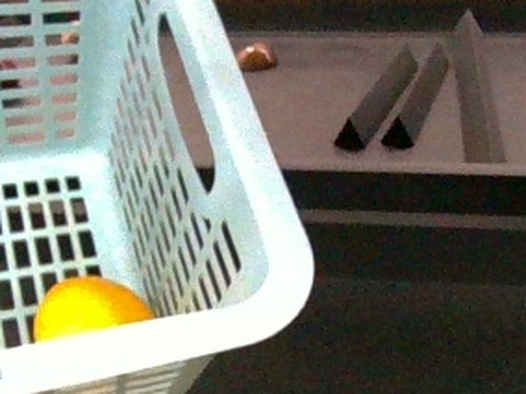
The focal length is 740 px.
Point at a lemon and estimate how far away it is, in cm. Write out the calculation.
Position in the image: (80, 304)
Opposite edges: (38, 313), (134, 294)
Span in the image = √((134 - 38)² + (313 - 294)²) = 98 px
True span ≈ 5.2 cm
Distance = focal length · true span / span in the image = 740 · 5.2 / 98 = 39.3 cm
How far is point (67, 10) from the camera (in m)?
0.433
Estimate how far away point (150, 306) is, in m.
0.454
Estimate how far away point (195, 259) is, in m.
0.368
